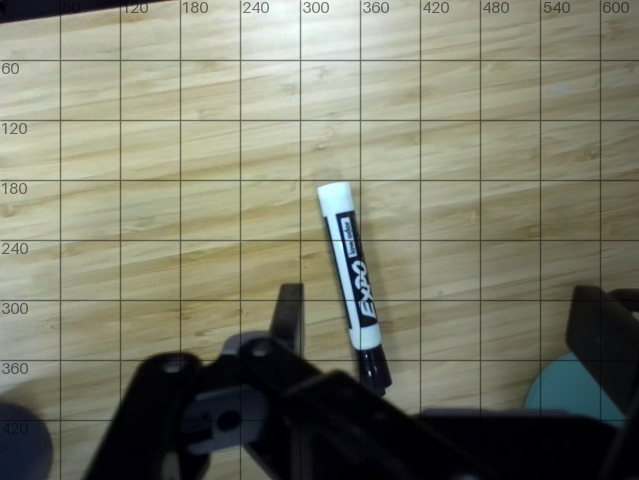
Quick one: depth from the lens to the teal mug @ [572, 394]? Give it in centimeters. From where the picture was taken, the teal mug @ [572, 394] is about 25.9 cm away.
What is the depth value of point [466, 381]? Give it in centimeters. In this image, the depth of point [466, 381] is roughly 29.0 cm.
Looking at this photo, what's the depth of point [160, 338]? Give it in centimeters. Looking through the camera, point [160, 338] is about 28.2 cm away.
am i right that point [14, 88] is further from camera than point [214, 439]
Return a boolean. true
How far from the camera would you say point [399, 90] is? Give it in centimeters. The range from the camera to point [399, 90] is 28.5 cm.
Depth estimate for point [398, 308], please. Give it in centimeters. The camera is separated from point [398, 308] by 28.9 cm.
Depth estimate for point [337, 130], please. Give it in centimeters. Point [337, 130] has a depth from the camera of 28.4 cm.
